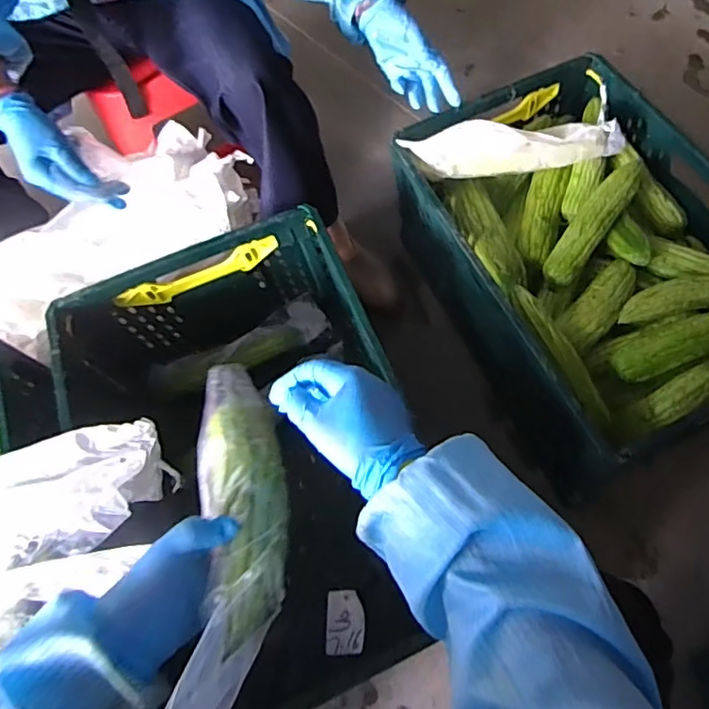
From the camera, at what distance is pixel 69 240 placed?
3.082ft

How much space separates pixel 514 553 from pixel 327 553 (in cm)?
59.4

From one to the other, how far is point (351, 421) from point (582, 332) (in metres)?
0.468

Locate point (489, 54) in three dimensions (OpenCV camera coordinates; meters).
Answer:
(0.353, -0.782, 1.372)

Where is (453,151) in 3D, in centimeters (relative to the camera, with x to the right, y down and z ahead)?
(15.4, -31.2, 82.2)

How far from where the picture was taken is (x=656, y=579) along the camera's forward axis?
81.1cm

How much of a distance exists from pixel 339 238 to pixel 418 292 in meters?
0.179

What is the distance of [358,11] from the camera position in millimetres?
800

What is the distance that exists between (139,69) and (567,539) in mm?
993

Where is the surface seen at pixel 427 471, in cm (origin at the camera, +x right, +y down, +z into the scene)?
(4.7, 7.2, 35.0)

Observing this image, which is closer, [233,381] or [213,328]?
[233,381]

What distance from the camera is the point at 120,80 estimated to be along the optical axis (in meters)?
0.957

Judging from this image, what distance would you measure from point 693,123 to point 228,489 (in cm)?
130.3

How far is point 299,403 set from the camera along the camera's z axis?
1.400 feet

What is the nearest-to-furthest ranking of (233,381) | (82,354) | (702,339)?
(233,381), (702,339), (82,354)

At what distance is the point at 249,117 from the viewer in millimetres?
771

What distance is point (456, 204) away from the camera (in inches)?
34.84

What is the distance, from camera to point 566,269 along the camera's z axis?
30.05 inches

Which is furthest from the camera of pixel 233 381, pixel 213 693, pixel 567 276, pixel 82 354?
pixel 82 354

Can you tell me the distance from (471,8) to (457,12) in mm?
44

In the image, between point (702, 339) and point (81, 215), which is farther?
point (81, 215)

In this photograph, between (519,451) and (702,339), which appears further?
(519,451)

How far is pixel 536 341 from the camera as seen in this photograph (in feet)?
2.268
